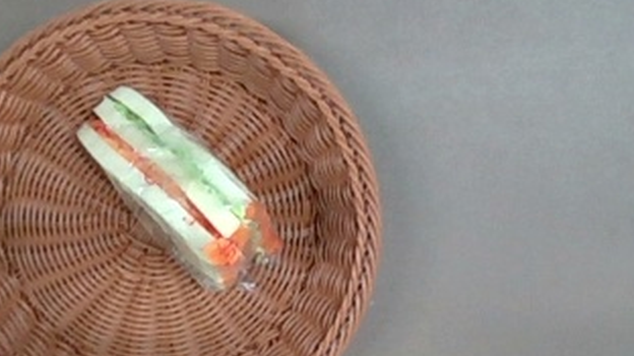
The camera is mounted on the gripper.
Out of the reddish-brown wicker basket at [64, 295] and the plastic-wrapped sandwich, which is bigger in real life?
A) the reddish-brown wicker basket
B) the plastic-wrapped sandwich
A) the reddish-brown wicker basket
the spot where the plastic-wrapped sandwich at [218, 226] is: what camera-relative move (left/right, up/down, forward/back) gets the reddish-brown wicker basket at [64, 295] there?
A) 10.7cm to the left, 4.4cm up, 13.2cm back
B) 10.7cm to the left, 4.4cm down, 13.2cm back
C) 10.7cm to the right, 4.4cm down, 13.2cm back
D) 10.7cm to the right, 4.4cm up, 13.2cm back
D) 10.7cm to the right, 4.4cm up, 13.2cm back
